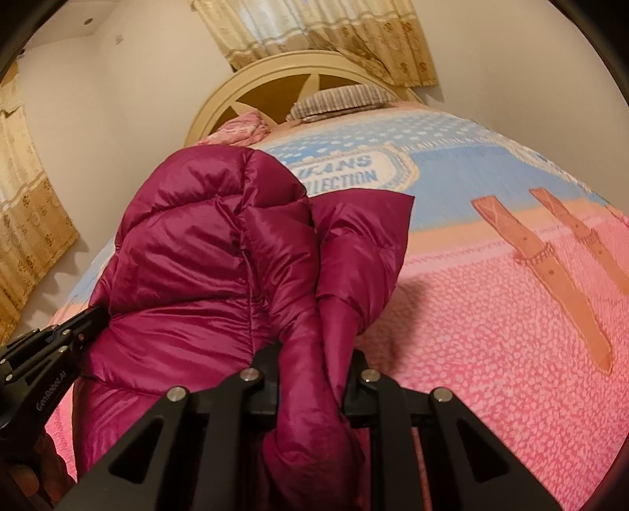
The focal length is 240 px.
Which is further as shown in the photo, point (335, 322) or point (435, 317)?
point (435, 317)

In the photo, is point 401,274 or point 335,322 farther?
point 401,274

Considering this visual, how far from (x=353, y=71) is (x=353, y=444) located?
179.0cm

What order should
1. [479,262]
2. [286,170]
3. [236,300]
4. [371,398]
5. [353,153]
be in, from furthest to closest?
[353,153]
[479,262]
[286,170]
[236,300]
[371,398]

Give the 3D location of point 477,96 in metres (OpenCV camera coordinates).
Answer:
(1.280, -1.298, 1.114)

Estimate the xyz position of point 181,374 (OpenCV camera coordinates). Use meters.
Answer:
(-0.062, 0.052, 0.099)

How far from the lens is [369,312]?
0.105 metres

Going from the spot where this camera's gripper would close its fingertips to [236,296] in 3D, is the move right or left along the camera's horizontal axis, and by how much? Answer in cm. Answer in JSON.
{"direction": "left", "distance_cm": 4.0}

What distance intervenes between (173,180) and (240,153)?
1.96 inches

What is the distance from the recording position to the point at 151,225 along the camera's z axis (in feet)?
0.442

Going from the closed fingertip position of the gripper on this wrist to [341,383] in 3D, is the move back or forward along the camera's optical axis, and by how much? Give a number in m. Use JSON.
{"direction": "back", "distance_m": 0.056}

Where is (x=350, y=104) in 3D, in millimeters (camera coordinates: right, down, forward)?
(241, -912, 1102)

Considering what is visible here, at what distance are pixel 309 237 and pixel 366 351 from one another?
99 mm

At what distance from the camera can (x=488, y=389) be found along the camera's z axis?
11.0 cm

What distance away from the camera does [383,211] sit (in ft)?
0.439

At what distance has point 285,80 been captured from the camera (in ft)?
4.170

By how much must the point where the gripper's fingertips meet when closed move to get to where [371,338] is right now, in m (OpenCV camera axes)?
(0.048, 0.017, 0.047)

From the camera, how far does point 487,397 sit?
0.107 meters

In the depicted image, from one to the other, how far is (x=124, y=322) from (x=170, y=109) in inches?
83.85

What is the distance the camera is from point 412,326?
0.560 feet

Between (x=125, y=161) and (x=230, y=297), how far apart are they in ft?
7.902

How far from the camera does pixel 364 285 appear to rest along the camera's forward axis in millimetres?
105

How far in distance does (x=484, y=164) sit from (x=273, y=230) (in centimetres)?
44.4

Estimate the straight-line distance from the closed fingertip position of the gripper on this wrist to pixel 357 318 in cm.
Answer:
4.0

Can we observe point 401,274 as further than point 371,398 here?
Yes

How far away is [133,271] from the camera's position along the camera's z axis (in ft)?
0.439

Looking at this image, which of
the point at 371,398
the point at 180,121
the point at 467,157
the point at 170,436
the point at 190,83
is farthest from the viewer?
the point at 180,121
